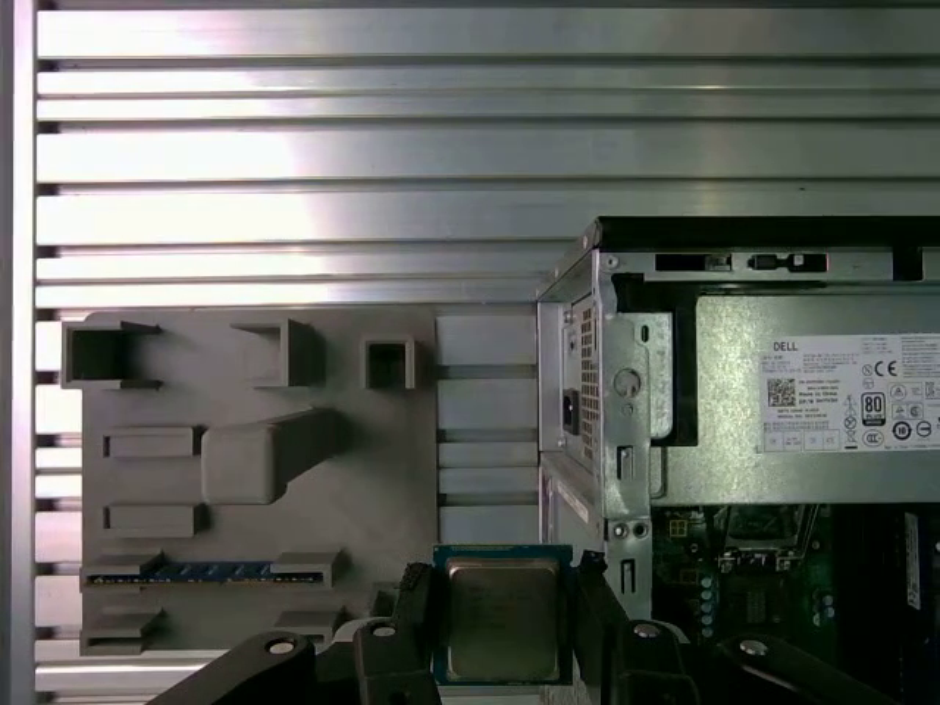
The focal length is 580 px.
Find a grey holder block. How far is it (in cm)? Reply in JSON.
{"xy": [250, 458], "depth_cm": 22.0}
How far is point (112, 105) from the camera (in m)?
0.371
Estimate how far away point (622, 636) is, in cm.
10.9
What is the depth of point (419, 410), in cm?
36.1
